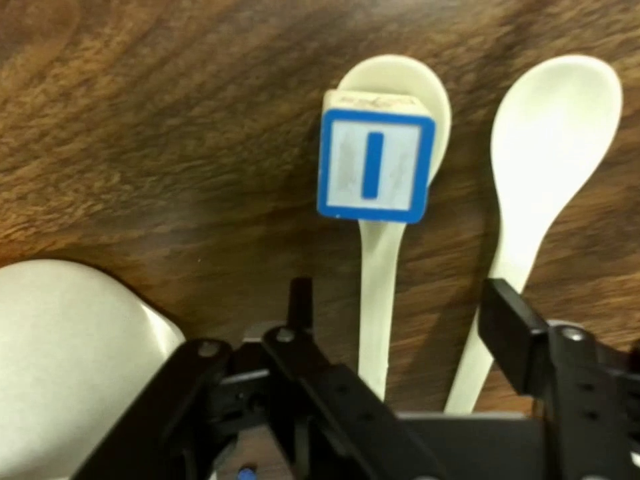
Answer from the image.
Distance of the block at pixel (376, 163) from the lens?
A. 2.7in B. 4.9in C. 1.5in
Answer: B
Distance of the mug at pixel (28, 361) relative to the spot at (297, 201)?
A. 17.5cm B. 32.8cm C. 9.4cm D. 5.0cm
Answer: C
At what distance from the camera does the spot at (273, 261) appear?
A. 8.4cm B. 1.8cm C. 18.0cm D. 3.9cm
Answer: C
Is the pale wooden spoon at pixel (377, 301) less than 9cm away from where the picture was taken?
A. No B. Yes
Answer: A
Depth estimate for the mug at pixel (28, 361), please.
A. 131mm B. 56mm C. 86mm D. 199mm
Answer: A
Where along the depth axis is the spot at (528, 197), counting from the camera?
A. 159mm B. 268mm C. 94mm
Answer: A
